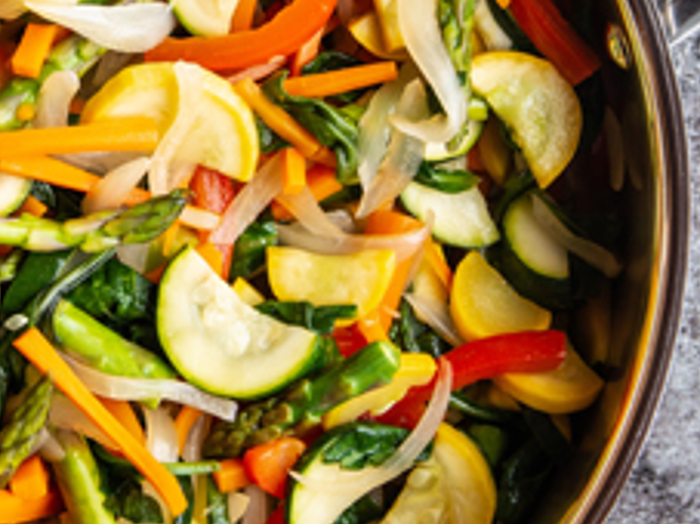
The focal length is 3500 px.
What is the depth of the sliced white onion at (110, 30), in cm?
97.5
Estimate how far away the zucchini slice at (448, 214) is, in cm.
99.1
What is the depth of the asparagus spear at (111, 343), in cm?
97.8
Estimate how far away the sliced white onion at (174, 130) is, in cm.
97.1
